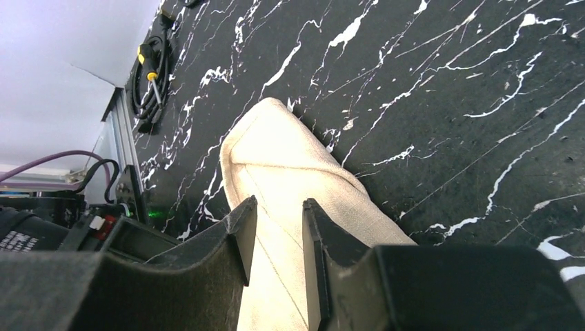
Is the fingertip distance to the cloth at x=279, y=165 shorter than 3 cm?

No

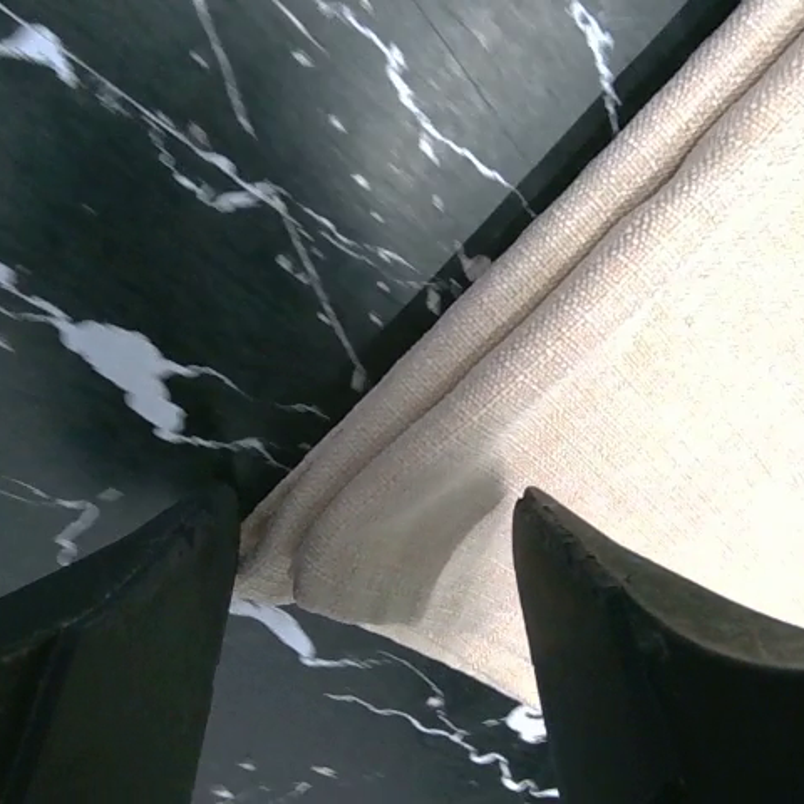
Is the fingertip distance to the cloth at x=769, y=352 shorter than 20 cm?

Yes

